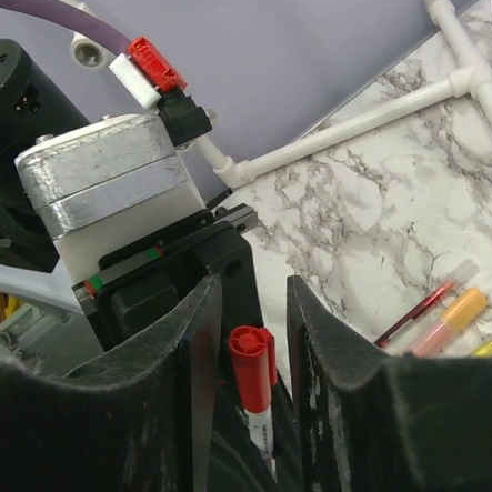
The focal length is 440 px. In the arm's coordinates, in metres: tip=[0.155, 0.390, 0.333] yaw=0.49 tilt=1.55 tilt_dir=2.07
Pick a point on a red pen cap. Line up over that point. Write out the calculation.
Red pen cap: at (252, 352)
Where the gripper would land: (444, 456)
Offset right in the image: about 0.002 m
Offset up in the image: about -0.025 m (as if seen from straight overhead; perspective puts the point's pixel above the landing spot)
Image right, in the arm's axes = (cos(yaw), sin(yaw)) = (cos(0.49), sin(0.49)) = (0.882, 0.471)
Image up, in the arm's axes = (-sin(yaw), cos(yaw)) = (-0.471, 0.882)
Move = offset right * image right + offset up * image up = 0.002 * (0.882, 0.471) + (-0.025) * (-0.471, 0.882) = (0.014, -0.021) m
New position = tip + move = (0.155, 0.390) + (0.014, -0.021) = (0.169, 0.369) m
Distance to move = sqrt(0.014^2 + (-0.021)^2) = 0.025 m
Lined up to begin with (within 0.02 m)? 0.025 >= 0.02, so no
